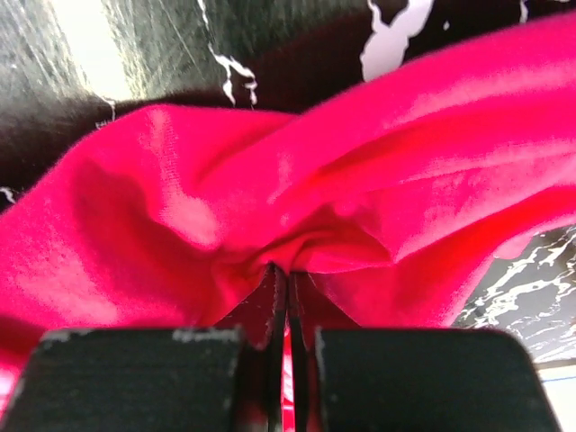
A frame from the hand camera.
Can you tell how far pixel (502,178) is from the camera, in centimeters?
around 11.2 centimeters

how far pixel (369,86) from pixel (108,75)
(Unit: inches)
around 2.4 inches

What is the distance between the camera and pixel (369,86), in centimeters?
around 8.6 centimeters

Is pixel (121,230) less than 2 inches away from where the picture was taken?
no

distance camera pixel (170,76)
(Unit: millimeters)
around 83 millimeters

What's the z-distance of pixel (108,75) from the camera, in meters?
around 0.080 meters

